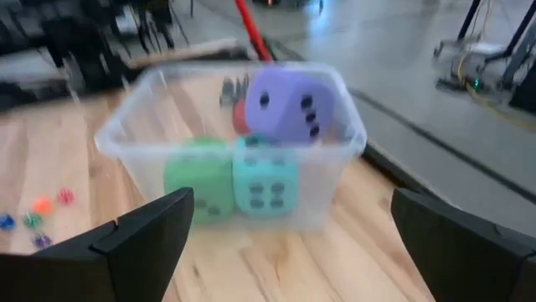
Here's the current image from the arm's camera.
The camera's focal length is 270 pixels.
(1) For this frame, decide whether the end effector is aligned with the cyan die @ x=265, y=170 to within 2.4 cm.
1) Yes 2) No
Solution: 2) No
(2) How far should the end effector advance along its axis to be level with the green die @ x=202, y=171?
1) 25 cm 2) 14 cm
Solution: 2) 14 cm
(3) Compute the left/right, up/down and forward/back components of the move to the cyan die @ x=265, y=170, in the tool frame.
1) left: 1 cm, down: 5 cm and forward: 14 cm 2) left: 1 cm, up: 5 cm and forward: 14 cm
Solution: 1) left: 1 cm, down: 5 cm and forward: 14 cm
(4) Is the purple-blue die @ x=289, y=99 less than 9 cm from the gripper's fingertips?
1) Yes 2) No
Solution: 2) No
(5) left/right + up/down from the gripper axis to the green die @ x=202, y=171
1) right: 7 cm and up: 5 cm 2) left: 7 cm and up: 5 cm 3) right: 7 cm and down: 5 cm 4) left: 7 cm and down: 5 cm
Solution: 4) left: 7 cm and down: 5 cm
